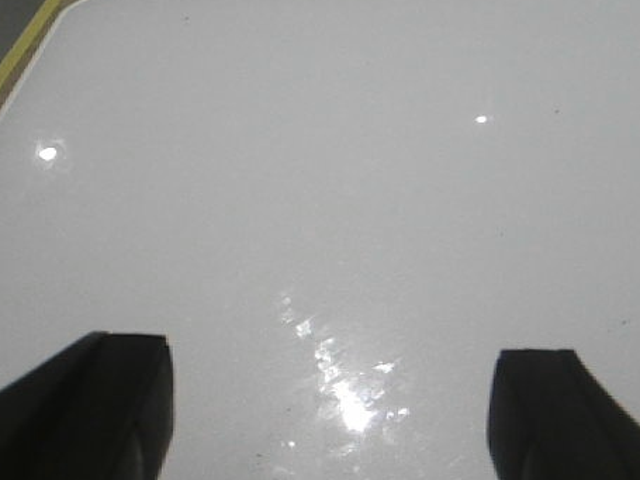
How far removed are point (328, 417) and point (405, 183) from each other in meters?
0.19

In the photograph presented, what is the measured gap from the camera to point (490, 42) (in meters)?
0.62

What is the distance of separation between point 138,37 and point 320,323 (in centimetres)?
40.0

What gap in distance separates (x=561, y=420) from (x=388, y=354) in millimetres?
313

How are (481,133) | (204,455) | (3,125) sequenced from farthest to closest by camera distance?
(3,125) > (481,133) > (204,455)

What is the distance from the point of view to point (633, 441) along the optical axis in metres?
0.09

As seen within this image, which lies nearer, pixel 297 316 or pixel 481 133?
pixel 297 316

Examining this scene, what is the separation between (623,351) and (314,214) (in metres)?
0.22

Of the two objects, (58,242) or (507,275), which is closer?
(507,275)

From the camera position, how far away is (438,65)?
601mm

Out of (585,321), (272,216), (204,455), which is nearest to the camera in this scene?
(204,455)

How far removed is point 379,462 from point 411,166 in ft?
0.77

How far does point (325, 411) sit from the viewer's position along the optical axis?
38.0cm

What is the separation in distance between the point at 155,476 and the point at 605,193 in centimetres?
43.5

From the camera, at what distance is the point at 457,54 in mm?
610

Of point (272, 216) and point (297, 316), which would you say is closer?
point (297, 316)

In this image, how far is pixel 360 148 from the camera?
0.53 metres

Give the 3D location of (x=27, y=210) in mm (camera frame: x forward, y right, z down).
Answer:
(520, -216, -22)

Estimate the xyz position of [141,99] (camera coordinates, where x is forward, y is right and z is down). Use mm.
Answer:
(608, -156, -123)

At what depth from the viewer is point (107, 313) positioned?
1.456ft

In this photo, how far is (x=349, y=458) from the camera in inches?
14.19

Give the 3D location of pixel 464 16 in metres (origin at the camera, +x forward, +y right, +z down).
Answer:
(0.652, 0.138, -0.213)

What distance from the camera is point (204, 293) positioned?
0.45 meters
